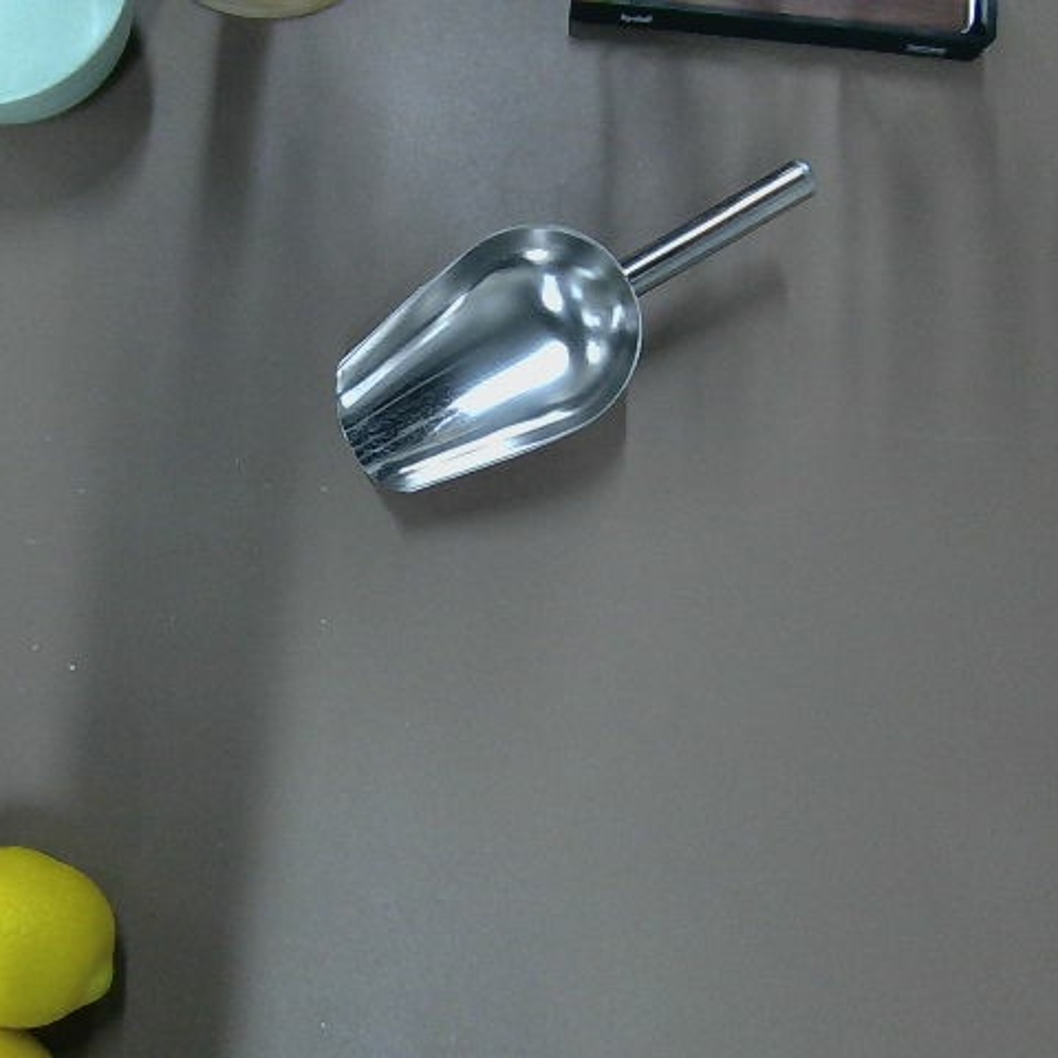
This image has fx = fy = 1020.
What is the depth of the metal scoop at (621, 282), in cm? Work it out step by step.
Actual size ≈ 23.8 cm
Opposite edges: (347, 439), (810, 175)
Apparent size = √((810 − 347)² + (439 − 175)²) = 533 px
Depth = focal length × actual size ÷ apparent size = 1020 × 23.8 ÷ 533 = 45.5 cm
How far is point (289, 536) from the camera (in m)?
0.484
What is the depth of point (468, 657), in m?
0.478
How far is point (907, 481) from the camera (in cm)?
49.2
